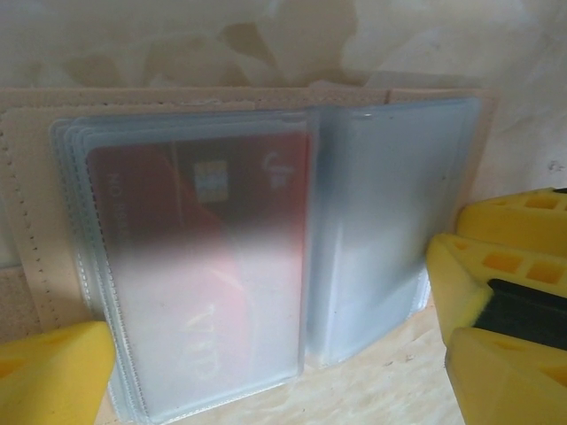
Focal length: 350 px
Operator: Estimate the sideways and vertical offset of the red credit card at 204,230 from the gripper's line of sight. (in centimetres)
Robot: 2.0cm left; 2.9cm up
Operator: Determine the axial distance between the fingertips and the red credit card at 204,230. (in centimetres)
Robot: Approximately 1.0cm
